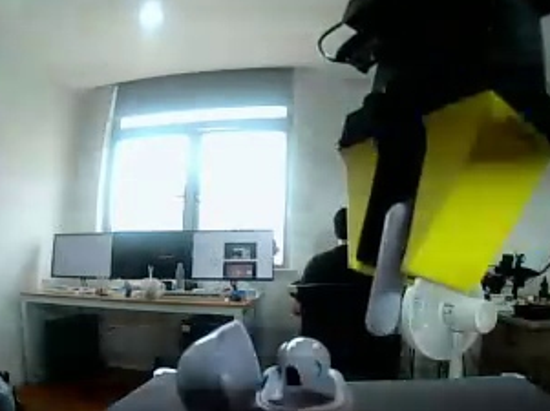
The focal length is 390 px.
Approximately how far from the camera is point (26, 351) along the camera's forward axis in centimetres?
229.7

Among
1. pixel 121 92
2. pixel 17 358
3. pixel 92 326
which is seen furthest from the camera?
pixel 121 92

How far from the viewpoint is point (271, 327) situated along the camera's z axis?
259.4 cm

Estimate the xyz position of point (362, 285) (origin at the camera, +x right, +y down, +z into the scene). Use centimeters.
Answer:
(39.0, 35.3, 165.3)

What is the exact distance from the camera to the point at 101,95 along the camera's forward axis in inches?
127.09

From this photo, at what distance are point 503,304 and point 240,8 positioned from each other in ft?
7.664

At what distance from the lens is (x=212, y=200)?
304.8 cm

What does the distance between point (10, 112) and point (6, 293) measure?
1.323 metres

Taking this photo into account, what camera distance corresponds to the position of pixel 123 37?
2521 millimetres

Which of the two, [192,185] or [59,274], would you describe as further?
[192,185]

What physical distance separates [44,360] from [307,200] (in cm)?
245.4

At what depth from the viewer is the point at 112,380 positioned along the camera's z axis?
258.2 centimetres

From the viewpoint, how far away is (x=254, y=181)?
9.921 ft

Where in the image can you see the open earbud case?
(278,389)

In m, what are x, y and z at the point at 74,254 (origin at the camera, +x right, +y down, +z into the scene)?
(-1.514, 0.310, 2.599)

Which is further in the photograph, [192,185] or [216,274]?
[192,185]

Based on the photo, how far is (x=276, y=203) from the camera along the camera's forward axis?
9.747ft

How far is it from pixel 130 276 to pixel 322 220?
145.0 cm
